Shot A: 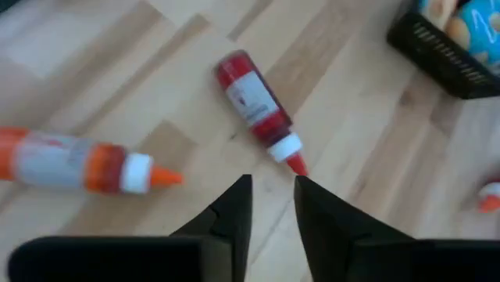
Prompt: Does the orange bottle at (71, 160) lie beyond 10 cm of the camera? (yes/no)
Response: yes

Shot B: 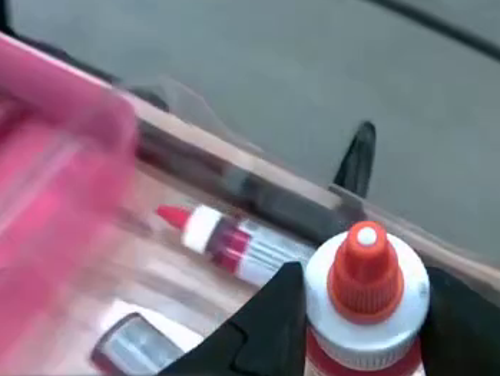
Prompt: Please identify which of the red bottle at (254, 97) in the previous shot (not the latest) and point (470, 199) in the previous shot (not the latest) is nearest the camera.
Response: the red bottle at (254, 97) in the previous shot (not the latest)

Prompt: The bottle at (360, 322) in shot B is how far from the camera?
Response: roughly 9 cm

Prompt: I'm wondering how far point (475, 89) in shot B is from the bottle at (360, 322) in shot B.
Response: roughly 171 cm

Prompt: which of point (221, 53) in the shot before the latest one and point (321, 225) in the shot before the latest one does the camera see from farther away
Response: point (221, 53) in the shot before the latest one

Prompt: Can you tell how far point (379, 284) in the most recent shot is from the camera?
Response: roughly 9 cm

